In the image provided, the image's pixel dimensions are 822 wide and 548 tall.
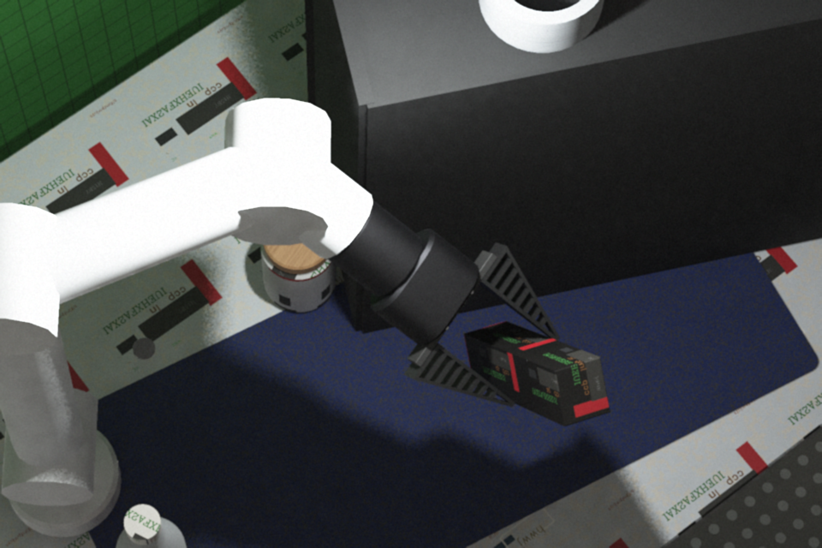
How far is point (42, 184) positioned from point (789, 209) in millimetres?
718

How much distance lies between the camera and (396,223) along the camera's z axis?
1803mm

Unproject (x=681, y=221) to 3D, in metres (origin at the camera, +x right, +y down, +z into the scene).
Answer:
(0.247, -0.048, 2.158)

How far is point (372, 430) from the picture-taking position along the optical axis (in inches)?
87.06

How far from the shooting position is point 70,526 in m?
2.137

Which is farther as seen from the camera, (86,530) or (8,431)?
(86,530)

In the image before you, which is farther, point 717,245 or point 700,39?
point 717,245

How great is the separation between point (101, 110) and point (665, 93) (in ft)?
2.223

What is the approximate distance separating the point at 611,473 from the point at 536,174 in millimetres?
367

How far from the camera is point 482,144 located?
6.187 feet

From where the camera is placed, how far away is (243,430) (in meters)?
2.208

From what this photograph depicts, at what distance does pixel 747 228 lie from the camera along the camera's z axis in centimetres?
221.7

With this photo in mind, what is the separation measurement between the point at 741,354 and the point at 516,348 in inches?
17.40

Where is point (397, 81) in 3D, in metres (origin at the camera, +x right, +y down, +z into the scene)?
(-0.010, -0.145, 1.781)

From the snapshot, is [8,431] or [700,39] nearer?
[700,39]

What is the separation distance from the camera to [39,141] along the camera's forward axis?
7.580ft

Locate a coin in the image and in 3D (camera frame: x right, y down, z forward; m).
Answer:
[144, 348], at (-0.253, 0.071, 2.235)

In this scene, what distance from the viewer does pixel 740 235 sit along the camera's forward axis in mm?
2230
